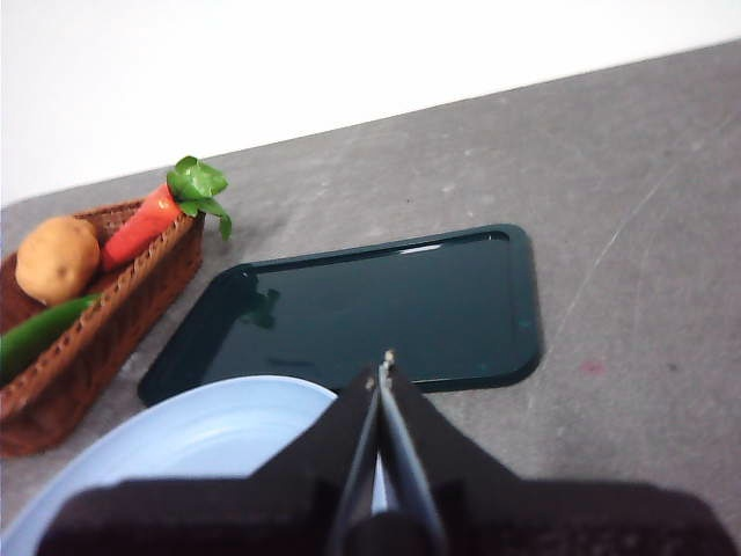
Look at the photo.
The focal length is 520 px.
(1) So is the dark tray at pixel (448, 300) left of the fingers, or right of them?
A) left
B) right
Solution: B) right
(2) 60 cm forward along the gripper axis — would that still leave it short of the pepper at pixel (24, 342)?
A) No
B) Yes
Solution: A) No
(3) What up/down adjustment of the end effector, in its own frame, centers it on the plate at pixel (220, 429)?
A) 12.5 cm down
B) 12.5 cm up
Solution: A) 12.5 cm down
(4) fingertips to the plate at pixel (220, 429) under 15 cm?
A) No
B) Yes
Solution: A) No
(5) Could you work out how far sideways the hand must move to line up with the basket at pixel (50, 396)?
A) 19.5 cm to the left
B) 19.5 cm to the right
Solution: A) 19.5 cm to the left
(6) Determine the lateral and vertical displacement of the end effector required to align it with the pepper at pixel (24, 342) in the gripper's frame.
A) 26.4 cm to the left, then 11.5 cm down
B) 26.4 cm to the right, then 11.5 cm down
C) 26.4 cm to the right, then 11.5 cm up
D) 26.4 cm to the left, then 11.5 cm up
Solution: A) 26.4 cm to the left, then 11.5 cm down
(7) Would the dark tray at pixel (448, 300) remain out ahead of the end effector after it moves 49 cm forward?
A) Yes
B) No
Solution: B) No
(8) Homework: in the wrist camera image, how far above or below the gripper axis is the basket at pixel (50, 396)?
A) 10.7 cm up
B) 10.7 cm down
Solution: B) 10.7 cm down
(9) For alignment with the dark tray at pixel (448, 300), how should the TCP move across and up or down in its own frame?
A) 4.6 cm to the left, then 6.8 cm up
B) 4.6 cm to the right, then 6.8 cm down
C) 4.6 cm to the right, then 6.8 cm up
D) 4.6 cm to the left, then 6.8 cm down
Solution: B) 4.6 cm to the right, then 6.8 cm down
